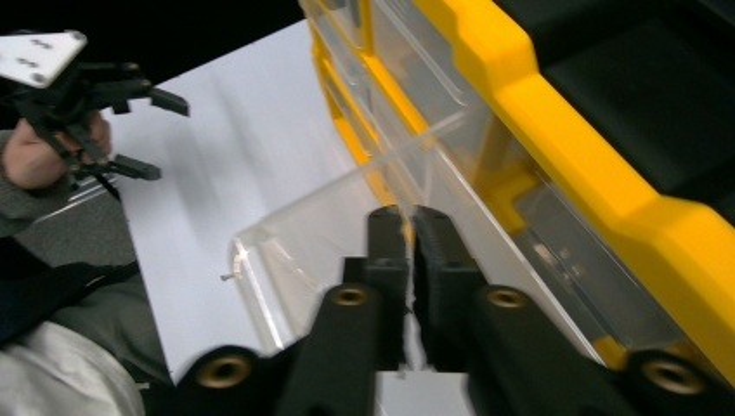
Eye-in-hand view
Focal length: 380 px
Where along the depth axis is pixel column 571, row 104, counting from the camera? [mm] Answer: 115 millimeters
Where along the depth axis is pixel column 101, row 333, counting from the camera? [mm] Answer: 491 millimeters
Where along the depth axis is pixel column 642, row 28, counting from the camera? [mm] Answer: 122 millimeters
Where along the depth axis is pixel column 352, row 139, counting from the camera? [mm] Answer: 457 millimeters
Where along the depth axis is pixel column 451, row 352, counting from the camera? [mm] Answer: 80 millimeters
